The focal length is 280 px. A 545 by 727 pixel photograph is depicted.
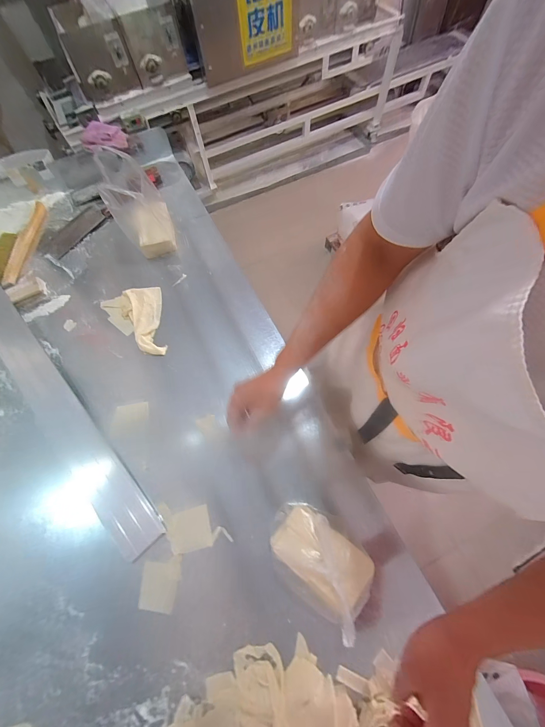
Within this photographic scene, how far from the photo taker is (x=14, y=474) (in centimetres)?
62.0

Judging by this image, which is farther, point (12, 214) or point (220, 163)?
point (220, 163)

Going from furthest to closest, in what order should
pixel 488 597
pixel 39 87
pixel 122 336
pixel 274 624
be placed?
pixel 39 87 → pixel 122 336 → pixel 274 624 → pixel 488 597

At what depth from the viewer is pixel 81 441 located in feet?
2.218

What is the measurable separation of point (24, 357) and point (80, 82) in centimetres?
146.6

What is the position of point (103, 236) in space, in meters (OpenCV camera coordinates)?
(-0.533, -0.400, 0.880)

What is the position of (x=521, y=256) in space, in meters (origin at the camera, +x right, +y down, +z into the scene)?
(0.151, -0.065, 0.170)

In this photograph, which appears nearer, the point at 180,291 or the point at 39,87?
the point at 180,291

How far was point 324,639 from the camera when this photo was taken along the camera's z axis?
0.487 m

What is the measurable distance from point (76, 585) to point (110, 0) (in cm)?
209.5

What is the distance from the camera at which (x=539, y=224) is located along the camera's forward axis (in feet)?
0.520

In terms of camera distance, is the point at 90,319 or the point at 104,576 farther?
the point at 90,319

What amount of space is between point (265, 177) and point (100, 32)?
4.455 ft

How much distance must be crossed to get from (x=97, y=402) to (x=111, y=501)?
0.742ft

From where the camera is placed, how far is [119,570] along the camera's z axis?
0.542m

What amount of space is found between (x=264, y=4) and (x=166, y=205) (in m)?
1.478

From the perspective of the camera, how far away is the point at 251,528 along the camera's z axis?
1.831 ft

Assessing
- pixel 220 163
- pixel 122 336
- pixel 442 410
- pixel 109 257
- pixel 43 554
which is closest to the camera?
pixel 442 410

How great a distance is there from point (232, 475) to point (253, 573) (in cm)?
17.9

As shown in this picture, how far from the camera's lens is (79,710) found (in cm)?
47.5

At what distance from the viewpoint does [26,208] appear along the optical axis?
936 millimetres

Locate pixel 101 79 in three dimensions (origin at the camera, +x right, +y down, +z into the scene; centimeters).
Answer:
(-81.4, -134.6, 132.7)

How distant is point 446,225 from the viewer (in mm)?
256
